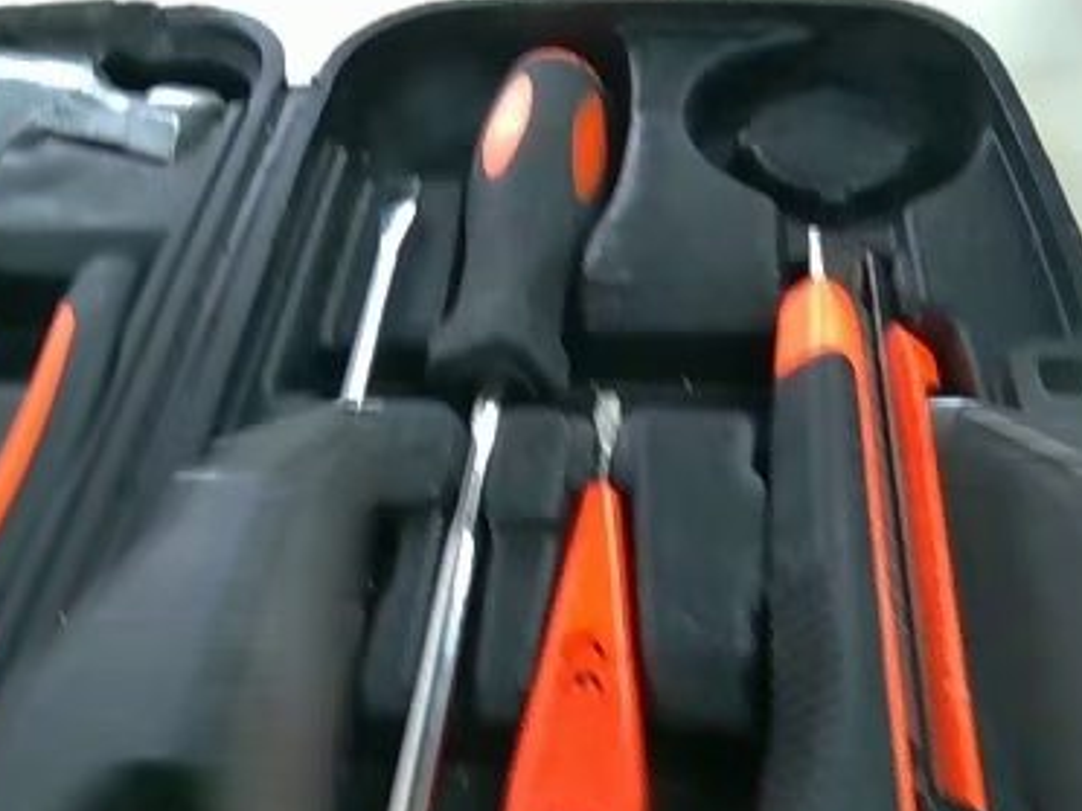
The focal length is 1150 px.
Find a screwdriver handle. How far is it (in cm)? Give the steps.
Pixel: (542, 161)
Edges: (465, 211), (585, 233)
Apparent span = √((585 - 465)² + (233 - 211)²) = 122 px
Physical span ≈ 2.3 cm
Depth = focal length · physical span / apparent span = 1150 · 2.3 / 122 = 21.7 cm
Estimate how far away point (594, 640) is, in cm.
15.5
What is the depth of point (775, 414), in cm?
18.1
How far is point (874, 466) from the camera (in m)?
0.17
